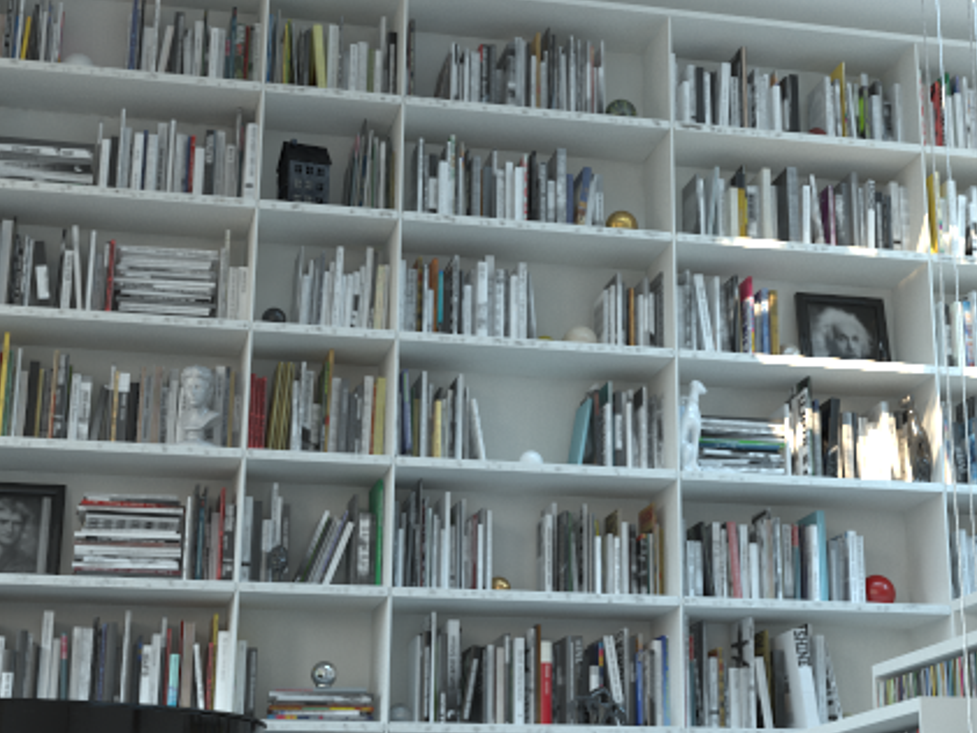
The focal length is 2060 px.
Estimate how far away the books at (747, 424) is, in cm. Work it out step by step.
Edges: (701, 425), (782, 426)
Physical size ≈ 25.1 cm
Apparent size = √((782 - 701)² + (426 - 425)²) = 81 px
Depth = focal length × physical size / apparent size = 2060 × 25.1 / 81 = 638.3 cm
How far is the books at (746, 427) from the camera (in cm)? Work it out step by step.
Edges: (700, 425), (781, 427)
Physical size ≈ 24.9 cm
Apparent size = √((781 - 700)² + (427 - 425)²) = 81 px
Depth = focal length × physical size / apparent size = 2060 × 24.9 / 81 = 633.3 cm
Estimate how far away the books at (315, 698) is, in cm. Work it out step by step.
Edges: (267, 698), (374, 699)
Physical size ≈ 29.7 cm
Apparent size = √((374 - 267)² + (699 - 698)²) = 107 px
Depth = focal length × physical size / apparent size = 2060 × 29.7 / 107 = 571.8 cm
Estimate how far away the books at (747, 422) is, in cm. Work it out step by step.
Edges: (700, 422), (783, 423)
Physical size ≈ 25.4 cm
Apparent size = √((783 - 700)² + (423 - 422)²) = 83 px
Depth = focal length × physical size / apparent size = 2060 × 25.4 / 83 = 630.4 cm
